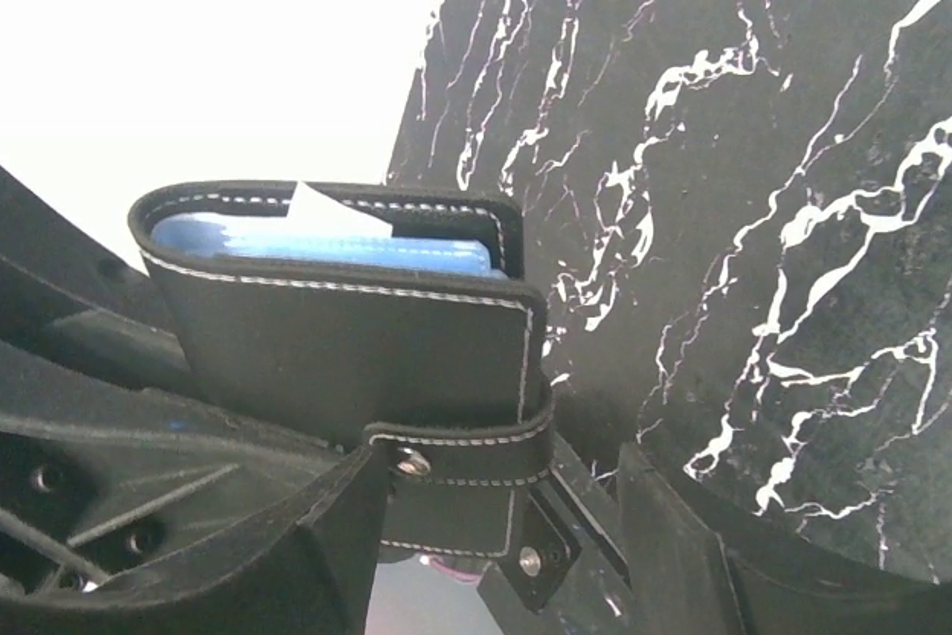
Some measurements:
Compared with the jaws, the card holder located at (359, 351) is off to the left.
